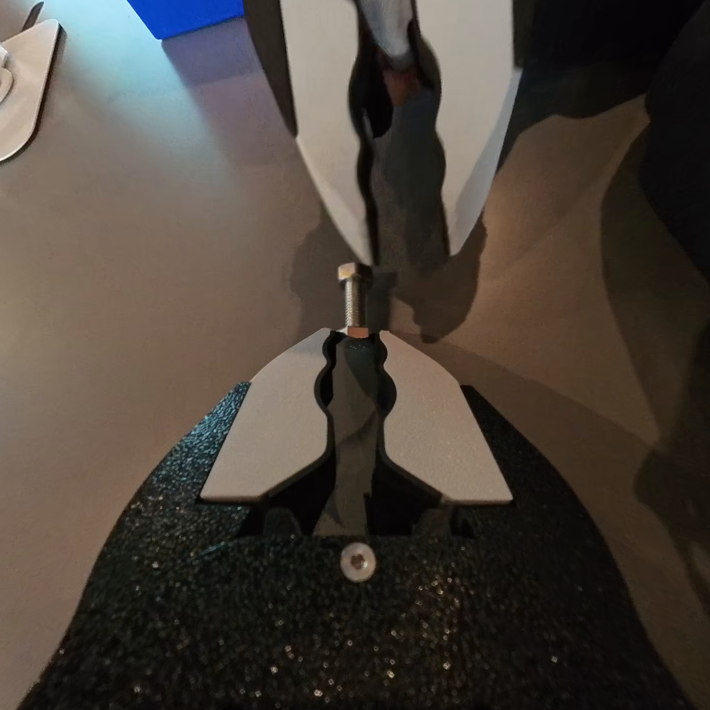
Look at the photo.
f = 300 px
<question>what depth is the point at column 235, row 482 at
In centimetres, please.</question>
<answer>around 6.6 cm</answer>
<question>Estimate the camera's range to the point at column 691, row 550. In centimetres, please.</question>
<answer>around 10.2 cm</answer>
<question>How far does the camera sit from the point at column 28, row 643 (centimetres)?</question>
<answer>around 14.2 cm</answer>
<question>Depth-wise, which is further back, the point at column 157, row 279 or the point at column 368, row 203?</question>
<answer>the point at column 157, row 279</answer>
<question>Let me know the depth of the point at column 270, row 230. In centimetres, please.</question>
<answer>around 18.7 cm</answer>
